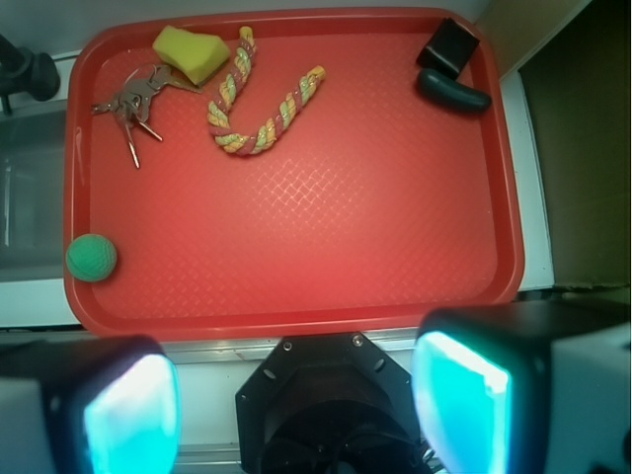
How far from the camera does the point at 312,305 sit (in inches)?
11.17

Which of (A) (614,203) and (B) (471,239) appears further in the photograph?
(B) (471,239)

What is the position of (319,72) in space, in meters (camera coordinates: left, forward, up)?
(-0.018, 0.291, 0.153)

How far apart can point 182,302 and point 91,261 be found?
0.08 meters

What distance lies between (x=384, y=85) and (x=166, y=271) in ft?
0.86

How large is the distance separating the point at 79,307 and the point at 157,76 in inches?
8.75

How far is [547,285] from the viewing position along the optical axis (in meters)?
0.30

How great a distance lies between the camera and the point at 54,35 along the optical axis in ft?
0.96

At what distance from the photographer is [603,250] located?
0.785 ft

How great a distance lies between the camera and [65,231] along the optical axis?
0.897ft

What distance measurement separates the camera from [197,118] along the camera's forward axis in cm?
29.7

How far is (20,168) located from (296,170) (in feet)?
0.92

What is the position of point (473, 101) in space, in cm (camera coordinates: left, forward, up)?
(-15.8, 28.6, 12.8)

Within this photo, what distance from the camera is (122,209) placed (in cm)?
28.9

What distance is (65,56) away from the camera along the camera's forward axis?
0.31 meters

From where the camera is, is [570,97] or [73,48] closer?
[570,97]

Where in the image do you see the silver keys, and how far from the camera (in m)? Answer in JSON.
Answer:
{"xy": [133, 104], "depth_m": 0.294}
